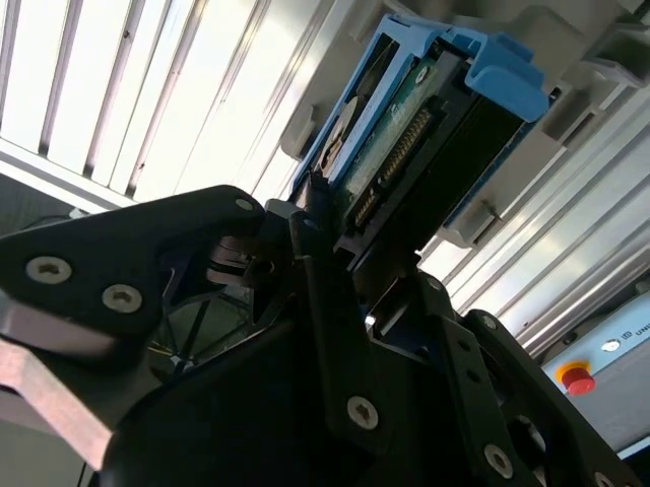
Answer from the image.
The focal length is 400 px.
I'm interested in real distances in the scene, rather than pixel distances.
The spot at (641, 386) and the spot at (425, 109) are 52 centimeters apart.
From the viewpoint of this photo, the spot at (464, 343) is 10 centimeters away.
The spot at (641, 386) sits 45 centimeters from the camera.
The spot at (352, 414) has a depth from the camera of 6 centimeters.
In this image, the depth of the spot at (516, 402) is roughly 10 centimeters.
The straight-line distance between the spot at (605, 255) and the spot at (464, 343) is 40 centimeters.
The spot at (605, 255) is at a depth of 40 centimeters.
